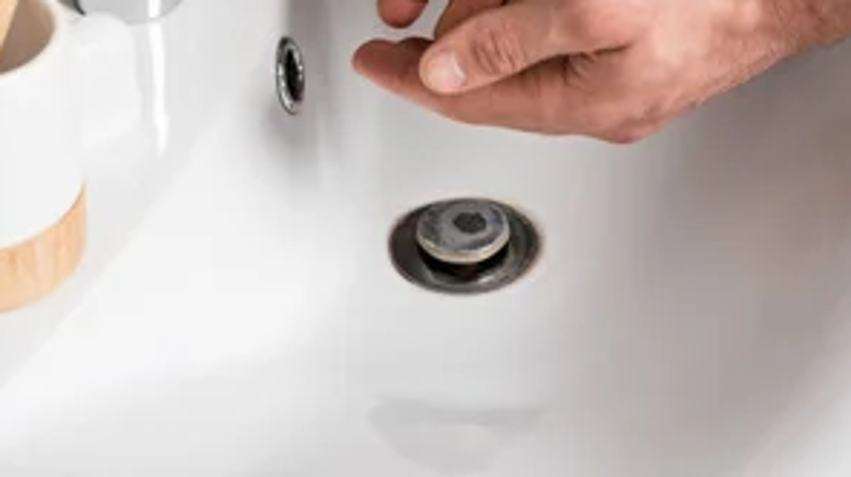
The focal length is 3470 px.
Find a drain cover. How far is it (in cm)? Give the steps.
Position in the image: (464, 245)
Edges: (389, 248), (539, 242)
Size in pixels = √((539 - 389)² + (248 - 242)²) = 150 px
True size ≈ 6.5 cm
Distance = focal length × true size / size in pixels = 3470 × 6.5 / 150 = 150.4 cm
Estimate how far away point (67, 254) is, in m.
1.343
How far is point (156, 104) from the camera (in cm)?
144.5
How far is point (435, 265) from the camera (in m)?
1.497
